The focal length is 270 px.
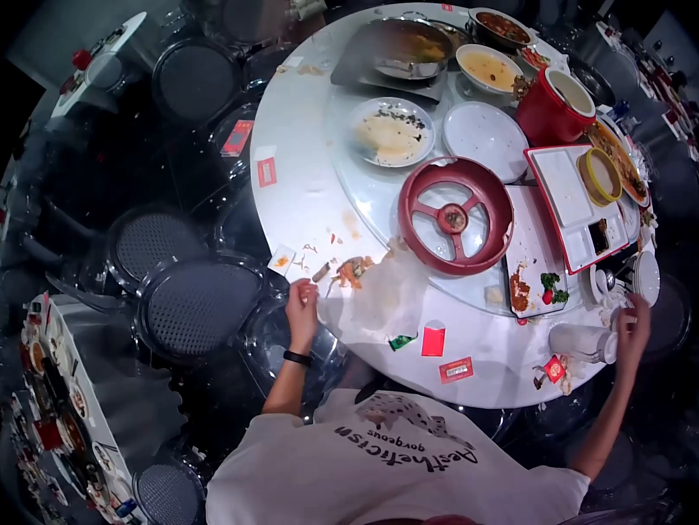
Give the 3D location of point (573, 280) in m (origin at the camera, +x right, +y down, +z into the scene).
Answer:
(0.686, 0.048, 0.608)

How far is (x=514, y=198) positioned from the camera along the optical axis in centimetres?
62.7

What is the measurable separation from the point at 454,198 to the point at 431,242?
14.5cm

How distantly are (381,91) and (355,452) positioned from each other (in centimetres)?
88.1

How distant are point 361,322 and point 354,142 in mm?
490

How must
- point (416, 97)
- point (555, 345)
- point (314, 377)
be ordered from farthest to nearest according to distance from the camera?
point (314, 377)
point (416, 97)
point (555, 345)

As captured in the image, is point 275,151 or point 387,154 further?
point 275,151

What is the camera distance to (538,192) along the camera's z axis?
0.613m

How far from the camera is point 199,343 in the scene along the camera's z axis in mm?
743

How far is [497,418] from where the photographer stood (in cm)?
103.4

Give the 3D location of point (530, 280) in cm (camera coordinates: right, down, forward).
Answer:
(47.7, 4.6, 59.0)

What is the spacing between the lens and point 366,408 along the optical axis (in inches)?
14.08

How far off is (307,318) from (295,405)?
6.64 inches

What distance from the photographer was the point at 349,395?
0.563 meters

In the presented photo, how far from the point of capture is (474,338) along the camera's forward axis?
62.8cm

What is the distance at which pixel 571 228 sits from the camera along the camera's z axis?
0.511 m

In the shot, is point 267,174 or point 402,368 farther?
point 267,174

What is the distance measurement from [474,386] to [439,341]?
6.77 inches

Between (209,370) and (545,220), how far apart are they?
1.947 metres

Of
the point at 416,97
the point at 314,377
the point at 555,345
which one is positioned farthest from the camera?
the point at 314,377

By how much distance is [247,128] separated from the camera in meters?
1.140

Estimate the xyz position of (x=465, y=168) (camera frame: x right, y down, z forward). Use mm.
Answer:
(299, -245, 616)

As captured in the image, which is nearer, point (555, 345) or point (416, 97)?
point (555, 345)
